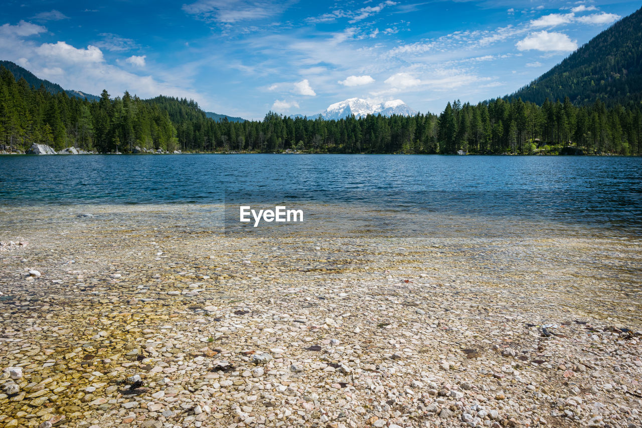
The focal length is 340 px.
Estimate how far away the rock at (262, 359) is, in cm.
583.6
